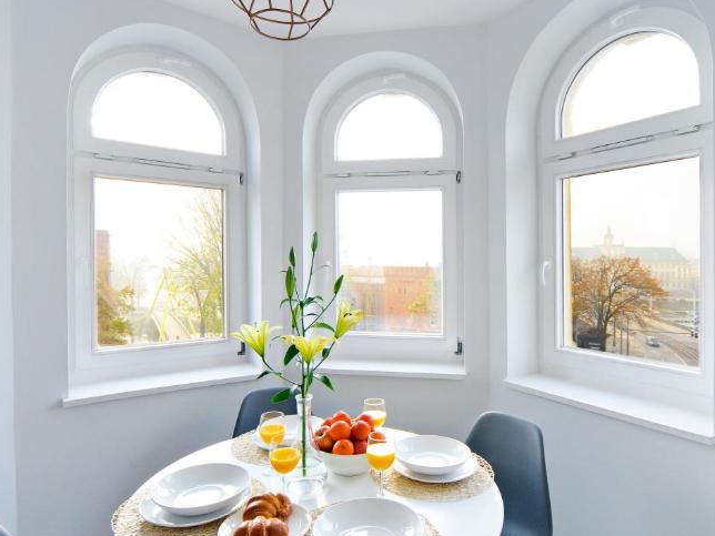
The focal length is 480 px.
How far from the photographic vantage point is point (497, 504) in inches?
50.2

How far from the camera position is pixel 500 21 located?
2393 millimetres

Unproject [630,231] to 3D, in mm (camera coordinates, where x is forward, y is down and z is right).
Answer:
(2042, -158, 1206)

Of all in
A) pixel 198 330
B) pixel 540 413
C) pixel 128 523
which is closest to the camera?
pixel 128 523

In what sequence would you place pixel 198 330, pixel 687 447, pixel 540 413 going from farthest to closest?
pixel 198 330, pixel 540 413, pixel 687 447

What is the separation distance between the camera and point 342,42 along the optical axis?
264 centimetres

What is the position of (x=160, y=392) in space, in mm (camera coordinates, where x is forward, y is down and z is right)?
(2281, 589, -916)

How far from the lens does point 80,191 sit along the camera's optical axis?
2368mm

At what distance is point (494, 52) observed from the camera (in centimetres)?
241

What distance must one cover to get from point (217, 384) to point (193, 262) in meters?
0.69

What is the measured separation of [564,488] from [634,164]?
4.69 feet

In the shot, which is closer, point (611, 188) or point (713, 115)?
point (713, 115)

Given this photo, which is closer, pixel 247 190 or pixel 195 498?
pixel 195 498

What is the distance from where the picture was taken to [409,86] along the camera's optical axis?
2725mm

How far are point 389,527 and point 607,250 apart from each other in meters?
1.63

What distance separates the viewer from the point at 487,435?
1829 millimetres

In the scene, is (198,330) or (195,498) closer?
(195,498)

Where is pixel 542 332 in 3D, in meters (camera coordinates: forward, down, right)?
(2.38, 0.33, 0.95)

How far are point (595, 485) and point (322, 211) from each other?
1947 mm

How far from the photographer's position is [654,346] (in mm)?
1940

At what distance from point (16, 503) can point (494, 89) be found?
2812mm

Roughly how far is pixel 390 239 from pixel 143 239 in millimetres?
1308

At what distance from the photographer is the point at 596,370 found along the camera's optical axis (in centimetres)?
213
